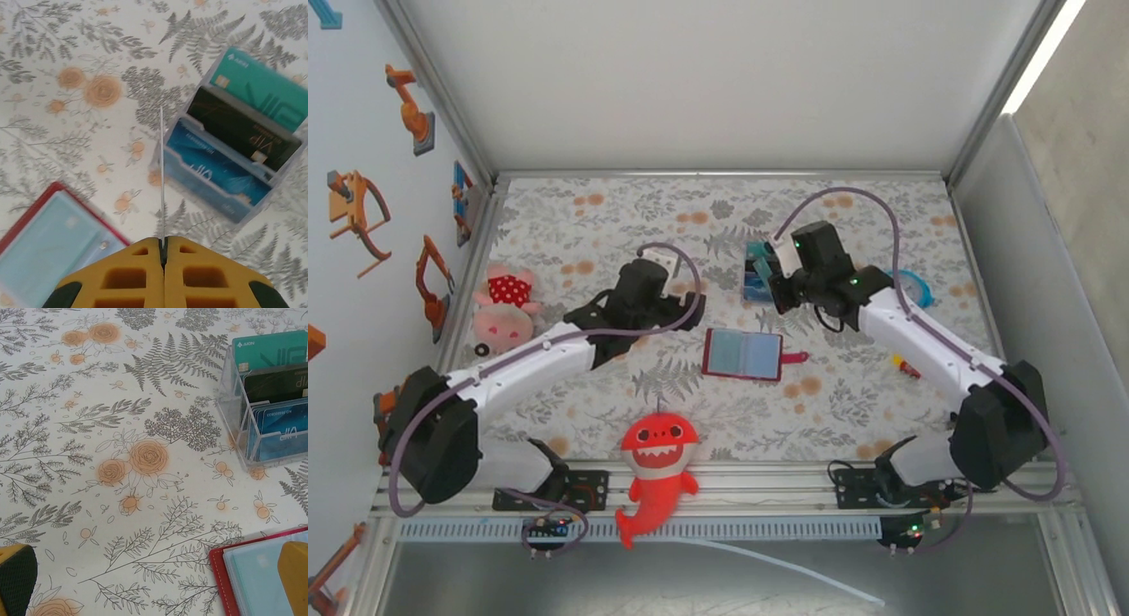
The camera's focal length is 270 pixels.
Prompt: In terms of depth, which comes first from the camera: the surface at (263, 96) or the surface at (127, 258)?
Response: The surface at (127, 258) is closer.

Prompt: Can you tell how far the surface at (105, 289) is from the camera? Answer in millimeters.
Response: Looks like 62 mm.

Prompt: Which is closer: the surface at (253, 90), the surface at (88, 145)?
Response: The surface at (253, 90) is nearer.

Prompt: At what distance from the camera does the surface at (54, 148) appear? Answer in millimeters.
Response: Close to 286 mm.

